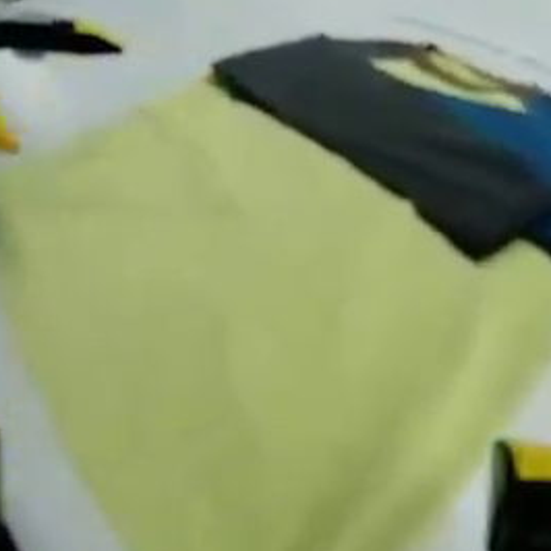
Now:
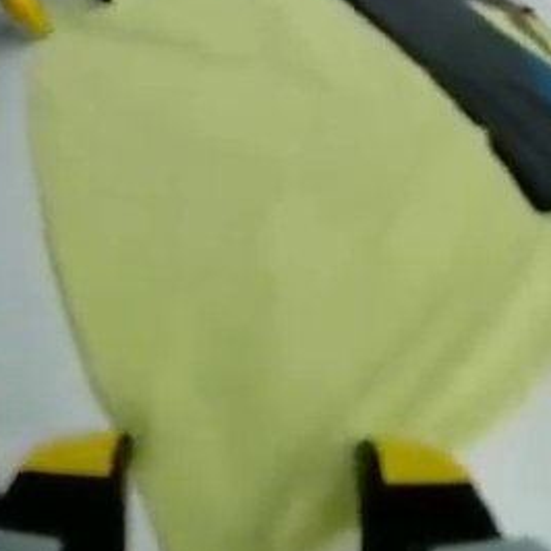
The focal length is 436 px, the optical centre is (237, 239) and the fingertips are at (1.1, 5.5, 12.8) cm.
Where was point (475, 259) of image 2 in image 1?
[421, 334]
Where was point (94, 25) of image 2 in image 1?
[32, 199]
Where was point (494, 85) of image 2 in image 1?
[411, 149]
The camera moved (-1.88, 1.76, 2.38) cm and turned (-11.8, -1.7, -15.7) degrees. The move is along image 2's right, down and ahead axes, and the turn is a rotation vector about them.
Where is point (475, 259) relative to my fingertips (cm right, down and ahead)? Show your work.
Match in image 1: (421, 334)
Lens distortion: too large to triangulate
Depth ≈ 15.6 cm
Right of the camera ≈ 9.5 cm
Down from the camera ≈ 0.8 cm
Offset = (right, down, depth) - fingertips = (9.5, 0.8, 15.6) - (1.1, 5.5, 12.8) = (8.4, -4.7, 2.8) cm
If I closed now, would that point be between the fingertips? no
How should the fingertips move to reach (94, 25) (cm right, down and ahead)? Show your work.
Match in image 1: (32, 199)
Lens distortion: too large to triangulate
Depth ≈ 26.1 cm
Right of the camera ≈ -9.8 cm
Down from the camera ≈ -14.6 cm
Offset = (right, down, depth) - fingertips = (-9.8, -14.6, 26.1) - (1.1, 5.5, 12.8) = (-10.9, -20.1, 13.3) cm
If I closed now, would that point be between the fingertips? no
